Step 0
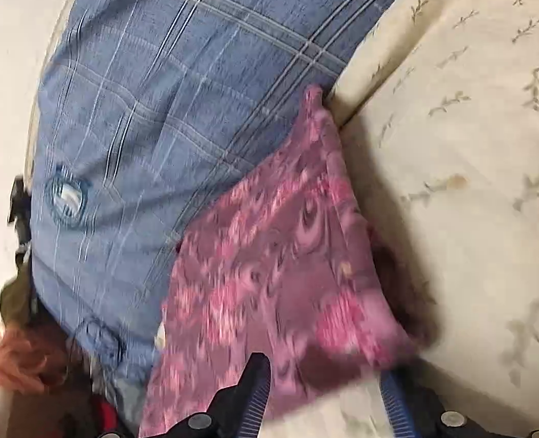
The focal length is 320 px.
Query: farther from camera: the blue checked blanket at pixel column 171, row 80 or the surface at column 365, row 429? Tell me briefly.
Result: The blue checked blanket at pixel column 171, row 80 is further.
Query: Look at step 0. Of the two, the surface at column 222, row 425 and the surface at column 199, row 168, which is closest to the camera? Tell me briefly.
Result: The surface at column 222, row 425 is nearer.
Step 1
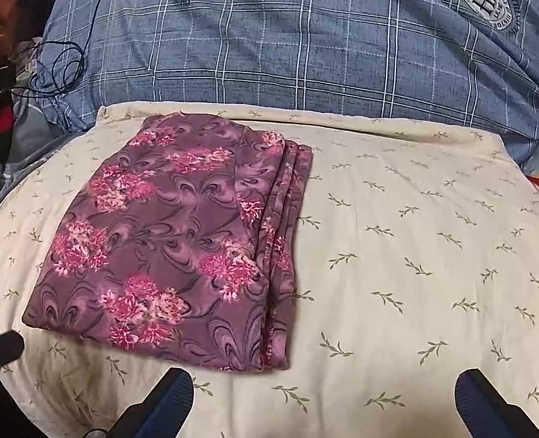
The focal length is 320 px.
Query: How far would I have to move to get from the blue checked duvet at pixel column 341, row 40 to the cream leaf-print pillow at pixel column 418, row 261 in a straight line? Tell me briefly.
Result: 40.8 centimeters
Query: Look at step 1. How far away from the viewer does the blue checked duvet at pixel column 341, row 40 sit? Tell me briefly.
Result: About 46.5 centimeters.
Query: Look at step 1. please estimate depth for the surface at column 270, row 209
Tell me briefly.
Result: Roughly 25.7 centimeters from the viewpoint.
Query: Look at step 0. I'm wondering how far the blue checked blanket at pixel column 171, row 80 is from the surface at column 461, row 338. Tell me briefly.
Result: Looks like 35.3 centimeters.
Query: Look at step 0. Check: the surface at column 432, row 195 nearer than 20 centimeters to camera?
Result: Yes.
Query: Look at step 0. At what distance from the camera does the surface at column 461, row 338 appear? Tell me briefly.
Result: Its depth is about 8.2 centimeters.
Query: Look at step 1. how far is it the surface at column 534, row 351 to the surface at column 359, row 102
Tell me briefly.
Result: Best guess: 44.7 centimeters.
